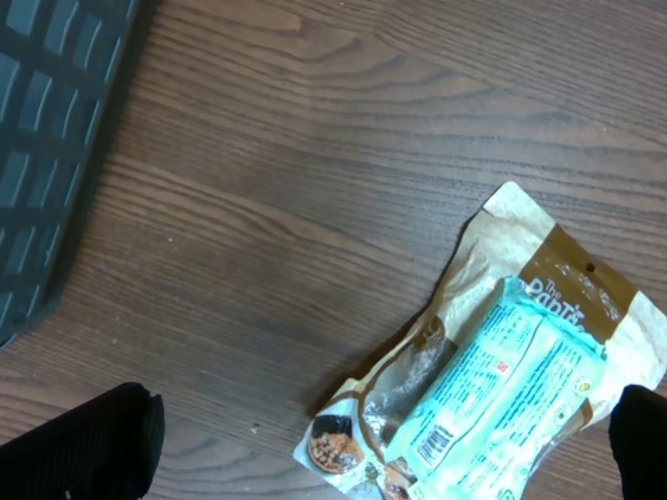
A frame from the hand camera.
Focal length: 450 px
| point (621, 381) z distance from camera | 26.9 cm. |
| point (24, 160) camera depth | 21.8 cm. |
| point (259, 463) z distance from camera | 31.4 cm. |
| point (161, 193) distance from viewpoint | 30.7 cm. |
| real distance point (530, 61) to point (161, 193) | 25.7 cm. |
